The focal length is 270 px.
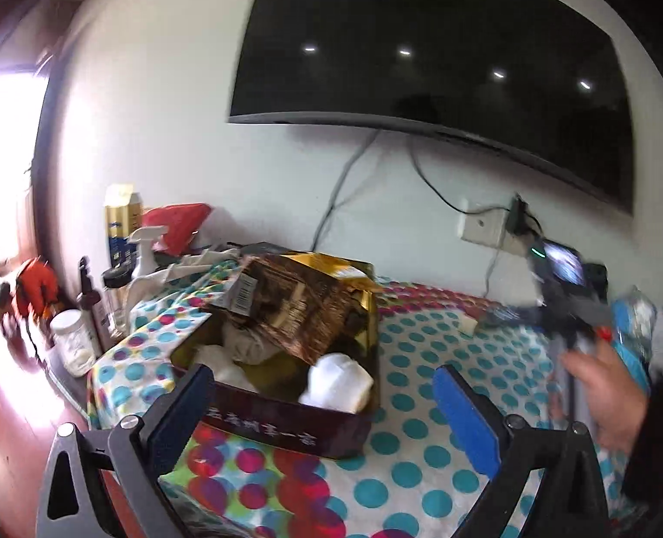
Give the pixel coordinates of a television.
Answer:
[435,60]

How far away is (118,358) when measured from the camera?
0.204 m

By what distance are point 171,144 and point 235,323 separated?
0.695 metres

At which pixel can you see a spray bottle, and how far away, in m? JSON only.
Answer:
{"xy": [142, 251], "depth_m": 0.435}

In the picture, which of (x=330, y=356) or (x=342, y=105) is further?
(x=342, y=105)

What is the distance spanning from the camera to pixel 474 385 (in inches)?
9.89

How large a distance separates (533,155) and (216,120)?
0.726 meters

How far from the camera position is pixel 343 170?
1.783 ft

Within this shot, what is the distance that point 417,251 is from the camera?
0.552 metres

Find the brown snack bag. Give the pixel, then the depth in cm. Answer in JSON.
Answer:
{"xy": [292, 302], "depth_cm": 23.5}

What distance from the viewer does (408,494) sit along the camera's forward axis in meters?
0.130

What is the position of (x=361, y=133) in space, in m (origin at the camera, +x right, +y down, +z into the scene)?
(0.065, -0.290, 0.511)

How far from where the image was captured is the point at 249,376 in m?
0.232

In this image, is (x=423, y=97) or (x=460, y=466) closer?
(x=460, y=466)

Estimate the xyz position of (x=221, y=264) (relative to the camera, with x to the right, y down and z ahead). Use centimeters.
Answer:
(-21.3, -1.0, 48.8)

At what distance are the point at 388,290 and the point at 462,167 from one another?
0.996 ft

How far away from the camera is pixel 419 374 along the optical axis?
26.8cm

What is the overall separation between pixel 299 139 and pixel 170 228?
0.360 m

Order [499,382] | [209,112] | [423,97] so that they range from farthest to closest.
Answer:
[209,112]
[423,97]
[499,382]

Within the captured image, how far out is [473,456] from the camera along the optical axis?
64 mm
